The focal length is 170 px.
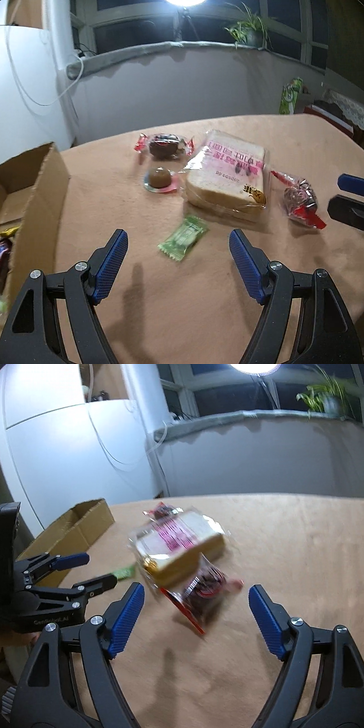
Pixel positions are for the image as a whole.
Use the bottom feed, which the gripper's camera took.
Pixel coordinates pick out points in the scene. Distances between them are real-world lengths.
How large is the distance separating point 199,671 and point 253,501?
0.291 meters

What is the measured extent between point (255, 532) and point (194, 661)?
18.7 cm

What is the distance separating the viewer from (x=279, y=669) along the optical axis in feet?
0.310

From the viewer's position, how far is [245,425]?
529 millimetres

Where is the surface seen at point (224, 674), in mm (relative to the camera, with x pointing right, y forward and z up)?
(31, 107, -104)

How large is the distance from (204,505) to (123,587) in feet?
0.720

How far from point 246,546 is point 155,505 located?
0.253 meters

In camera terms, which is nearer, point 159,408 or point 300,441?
point 300,441

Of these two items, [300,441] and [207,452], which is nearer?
[300,441]

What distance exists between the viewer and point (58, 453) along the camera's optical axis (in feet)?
1.162

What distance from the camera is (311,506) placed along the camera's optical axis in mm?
241

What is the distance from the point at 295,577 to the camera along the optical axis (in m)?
0.156

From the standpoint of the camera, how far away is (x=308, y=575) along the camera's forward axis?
0.151m

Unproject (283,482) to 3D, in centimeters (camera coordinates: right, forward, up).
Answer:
(43.2, 61.3, 27.3)

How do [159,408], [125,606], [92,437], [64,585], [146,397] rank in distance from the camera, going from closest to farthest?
[125,606], [64,585], [92,437], [146,397], [159,408]

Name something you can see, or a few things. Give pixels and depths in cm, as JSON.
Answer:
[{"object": "bread", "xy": [177, 546], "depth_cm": 20.2}]

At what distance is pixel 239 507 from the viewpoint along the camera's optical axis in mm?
297

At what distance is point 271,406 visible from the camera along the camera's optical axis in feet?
2.902
